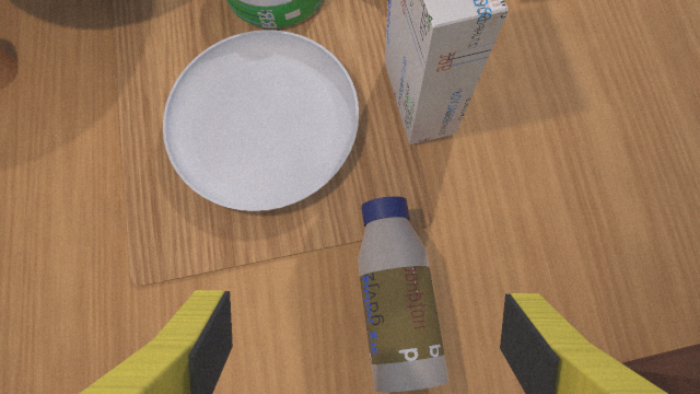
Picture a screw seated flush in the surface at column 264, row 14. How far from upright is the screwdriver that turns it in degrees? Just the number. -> 90
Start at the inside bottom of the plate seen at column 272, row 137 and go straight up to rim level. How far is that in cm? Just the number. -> 1.2
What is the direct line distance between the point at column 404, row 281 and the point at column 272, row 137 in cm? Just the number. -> 14.7
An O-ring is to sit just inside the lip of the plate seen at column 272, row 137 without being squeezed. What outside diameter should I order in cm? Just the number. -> 13.7
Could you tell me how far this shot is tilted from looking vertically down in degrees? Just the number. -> 16
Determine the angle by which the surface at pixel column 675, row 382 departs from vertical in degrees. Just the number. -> 0
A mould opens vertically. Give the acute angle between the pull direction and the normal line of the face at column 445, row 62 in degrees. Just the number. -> 90
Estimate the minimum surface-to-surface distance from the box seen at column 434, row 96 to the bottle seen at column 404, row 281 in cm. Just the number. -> 4.8
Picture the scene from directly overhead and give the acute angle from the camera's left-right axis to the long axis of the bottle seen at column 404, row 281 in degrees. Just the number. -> 83
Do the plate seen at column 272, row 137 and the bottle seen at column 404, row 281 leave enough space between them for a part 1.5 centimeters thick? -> Yes
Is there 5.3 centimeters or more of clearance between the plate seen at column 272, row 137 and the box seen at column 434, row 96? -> No
